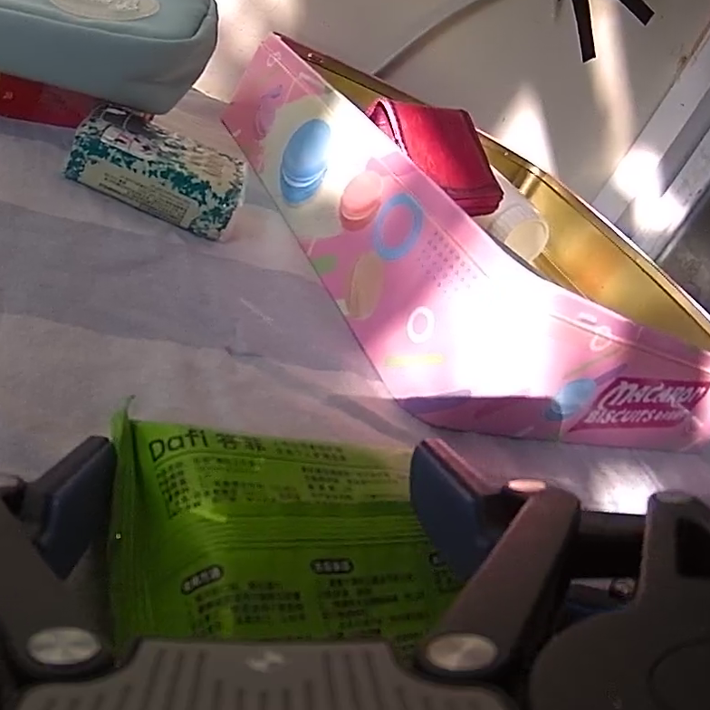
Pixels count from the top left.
To tow the mint pencil case @ (7, 13) toward the nearer side edge of the picture, do you pull it left?
=> yes
The mint pencil case @ (7, 13) gets reached by a sideways scan starting at the image centre if the scan goes which way, left or right?
=> left
